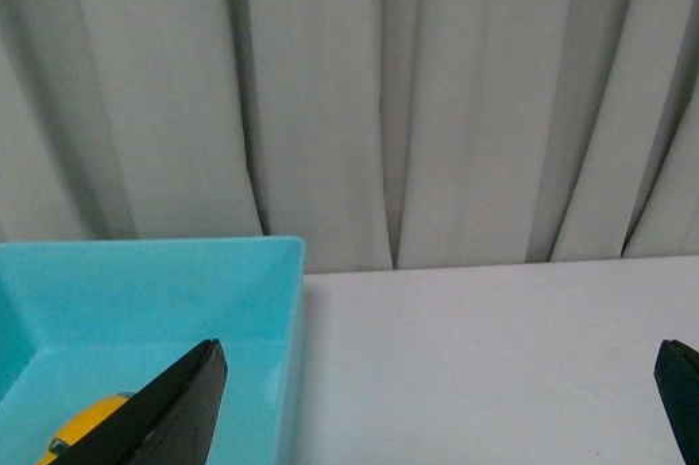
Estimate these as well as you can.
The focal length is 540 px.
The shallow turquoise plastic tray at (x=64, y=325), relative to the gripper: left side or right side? Left
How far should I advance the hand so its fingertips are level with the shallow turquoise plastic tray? Roughly 26.7 cm
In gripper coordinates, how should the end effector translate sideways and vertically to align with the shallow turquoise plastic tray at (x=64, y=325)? Left 27.3 cm and down 22.2 cm
